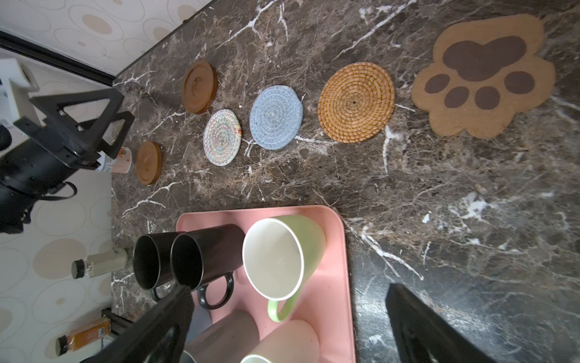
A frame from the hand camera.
Measured across, the brown disc at x=357, y=96 comes to 0.104 m.
Of the light green cup at x=285, y=242 and the whitish woven round at x=222, y=134, the one in front from the camera's view is the light green cup.
